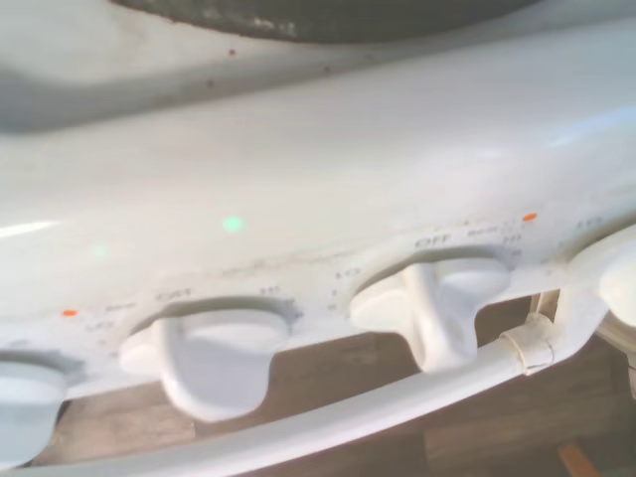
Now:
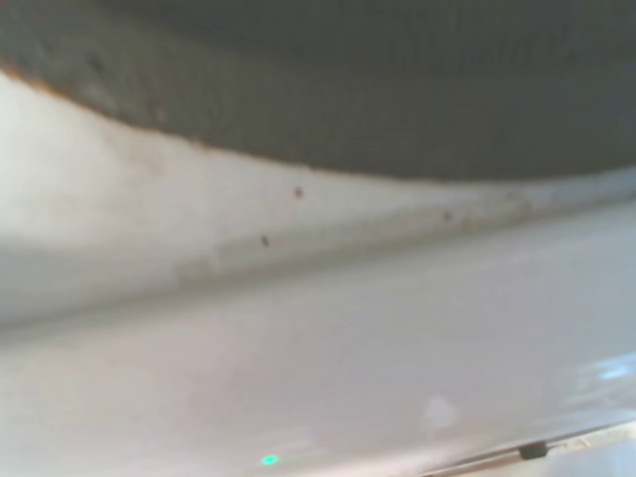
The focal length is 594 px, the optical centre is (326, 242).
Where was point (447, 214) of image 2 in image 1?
[327, 67]
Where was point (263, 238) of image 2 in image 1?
[209, 81]
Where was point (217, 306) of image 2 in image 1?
[177, 109]
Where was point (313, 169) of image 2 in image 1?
[241, 36]
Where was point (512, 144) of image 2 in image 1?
[363, 18]
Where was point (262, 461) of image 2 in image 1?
[205, 204]
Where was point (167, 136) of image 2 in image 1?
[149, 15]
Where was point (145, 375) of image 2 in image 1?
[134, 147]
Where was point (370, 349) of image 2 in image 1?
[269, 136]
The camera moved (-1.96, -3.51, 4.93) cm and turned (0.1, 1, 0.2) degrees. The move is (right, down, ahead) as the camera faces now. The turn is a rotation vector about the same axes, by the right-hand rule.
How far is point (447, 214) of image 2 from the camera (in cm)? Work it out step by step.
Match in image 1: (327, 67)
Lens distortion: small
Corrected for the turn = (327, 67) rotated by (-0.1, -1, -0.2) degrees = (316, 68)
Parallax in y = 68 - 214 = -146 px
Pixels from centre = 68 - 242 = -174 px
Depth = (focal length * move down - pixels from centre * move ahead) / parallax = (594 * (-3.51) - (-174) * 4.93) / (-146) = (-2084.94 - (-857.82)) / (-146) = -1227.12 / (-146) = 8.4 cm
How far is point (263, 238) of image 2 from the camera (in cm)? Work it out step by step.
Match in image 1: (209, 81)
Lens distortion: small
Corrected for the turn = (209, 81) rotated by (-0.1, -1, -0.2) degrees = (198, 82)
Parallax in y = 82 - 238 = -156 px
Pixels from centre = 82 - 242 = -160 px
Depth = (focal length * move down - pixels from centre * move ahead) / parallax = (594 * (-3.51) - (-160) * 4.93) / (-156) = (-2084.94 - (-788.8)) / (-156) = -1296.14 / (-156) = 8.3 cm
